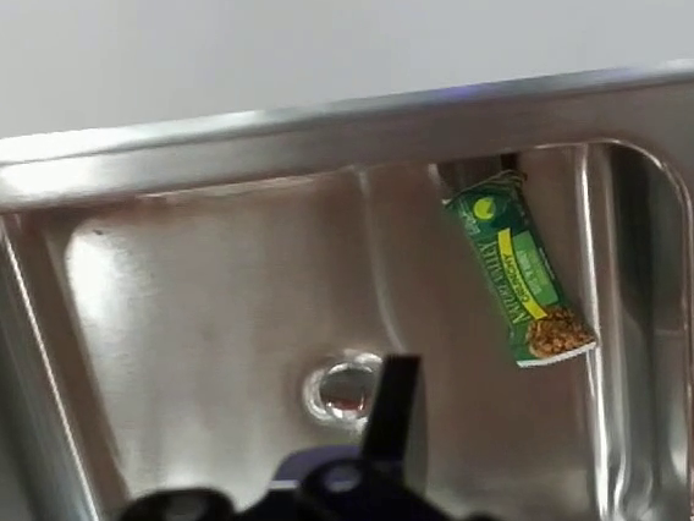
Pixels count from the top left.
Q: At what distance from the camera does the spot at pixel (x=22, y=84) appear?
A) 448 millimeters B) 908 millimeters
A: A
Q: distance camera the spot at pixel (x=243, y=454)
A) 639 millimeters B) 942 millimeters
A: A
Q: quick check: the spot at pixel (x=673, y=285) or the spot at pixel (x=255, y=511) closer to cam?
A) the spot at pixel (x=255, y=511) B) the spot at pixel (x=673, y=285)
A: A
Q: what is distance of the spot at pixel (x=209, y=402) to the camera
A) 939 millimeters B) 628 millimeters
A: B
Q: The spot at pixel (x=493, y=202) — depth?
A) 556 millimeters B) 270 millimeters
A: A
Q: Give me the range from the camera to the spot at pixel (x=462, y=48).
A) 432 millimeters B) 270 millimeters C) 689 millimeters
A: A
